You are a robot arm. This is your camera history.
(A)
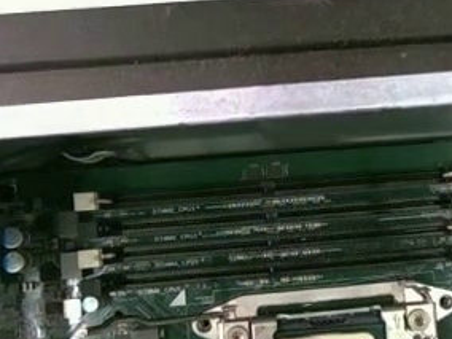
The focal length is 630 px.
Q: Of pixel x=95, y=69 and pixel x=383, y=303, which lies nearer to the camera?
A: Going with pixel x=95, y=69.
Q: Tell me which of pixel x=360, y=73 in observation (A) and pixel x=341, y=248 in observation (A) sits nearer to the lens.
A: I'd say pixel x=360, y=73 in observation (A).
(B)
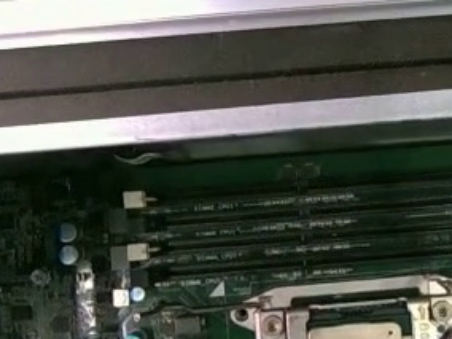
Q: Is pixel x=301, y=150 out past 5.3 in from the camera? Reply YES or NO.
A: YES.
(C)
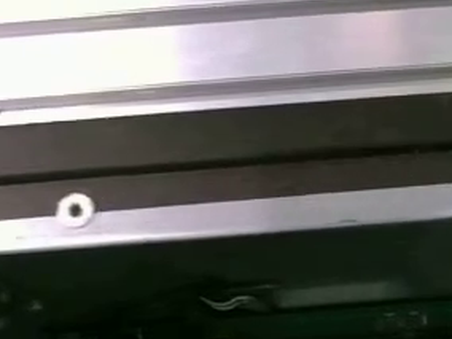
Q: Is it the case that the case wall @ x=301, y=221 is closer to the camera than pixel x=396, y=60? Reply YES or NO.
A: YES.
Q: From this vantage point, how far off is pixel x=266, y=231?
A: About 3.4 in.
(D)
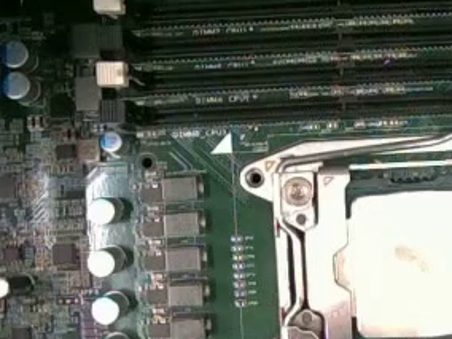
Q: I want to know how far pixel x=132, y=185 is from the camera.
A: 7.7 in or so.
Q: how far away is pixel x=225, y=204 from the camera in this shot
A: Its depth is about 7.5 in.
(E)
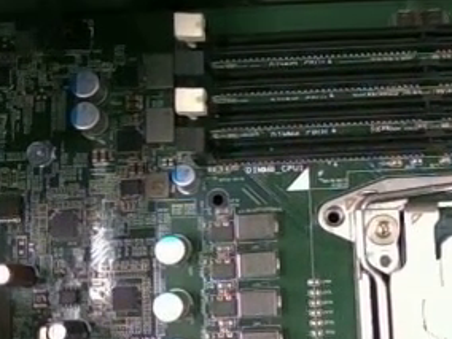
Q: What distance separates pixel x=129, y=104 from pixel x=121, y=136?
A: Close to 0.4 in.
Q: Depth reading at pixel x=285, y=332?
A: Maybe 6.7 in.
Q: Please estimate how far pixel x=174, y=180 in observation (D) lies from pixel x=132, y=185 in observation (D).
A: Straight line: 0.6 in.
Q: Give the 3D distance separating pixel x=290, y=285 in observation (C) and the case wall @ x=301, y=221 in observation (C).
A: They're about 5.1 in apart.
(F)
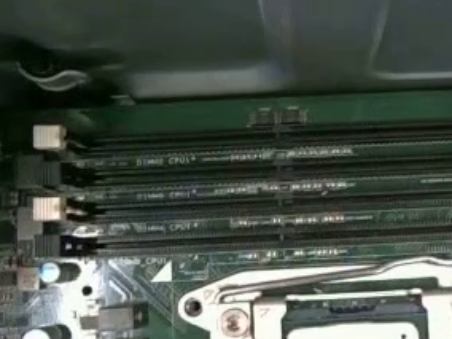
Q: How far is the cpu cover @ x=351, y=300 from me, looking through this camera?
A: The depth is 7.1 in.
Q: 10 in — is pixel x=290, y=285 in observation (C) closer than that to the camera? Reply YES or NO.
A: YES.
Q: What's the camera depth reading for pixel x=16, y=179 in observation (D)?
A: 7.9 in.
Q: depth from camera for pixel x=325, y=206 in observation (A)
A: 9.5 in, roughly.
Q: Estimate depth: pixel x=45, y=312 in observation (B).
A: Pixel x=45, y=312 in observation (B) sits about 10.7 in away.
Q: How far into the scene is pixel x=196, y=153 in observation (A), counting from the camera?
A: Roughly 9.7 in.
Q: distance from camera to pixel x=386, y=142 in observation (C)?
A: Somewhere near 3.4 in.
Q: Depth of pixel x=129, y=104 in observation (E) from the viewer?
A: Looks like 7.4 in.
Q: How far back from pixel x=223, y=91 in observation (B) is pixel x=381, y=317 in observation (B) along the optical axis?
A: That's about 5.1 in.
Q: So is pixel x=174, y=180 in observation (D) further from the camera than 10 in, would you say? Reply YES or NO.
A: NO.
